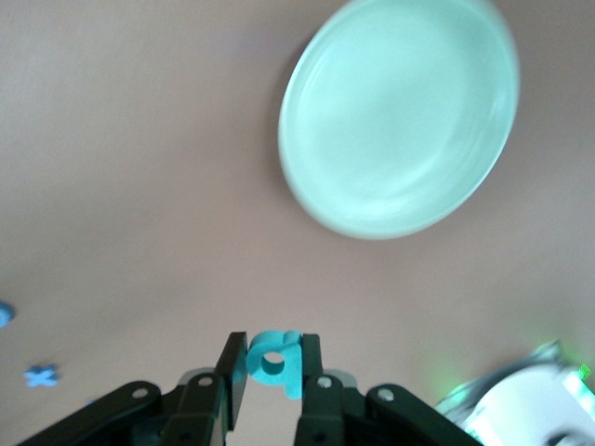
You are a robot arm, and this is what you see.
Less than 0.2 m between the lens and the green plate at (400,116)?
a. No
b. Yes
a.
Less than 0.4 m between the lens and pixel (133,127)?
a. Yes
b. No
a.
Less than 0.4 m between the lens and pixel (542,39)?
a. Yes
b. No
a.
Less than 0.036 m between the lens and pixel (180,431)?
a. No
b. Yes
a.
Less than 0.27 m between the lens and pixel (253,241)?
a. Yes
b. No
b.
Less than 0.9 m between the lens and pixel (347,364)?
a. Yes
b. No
a.
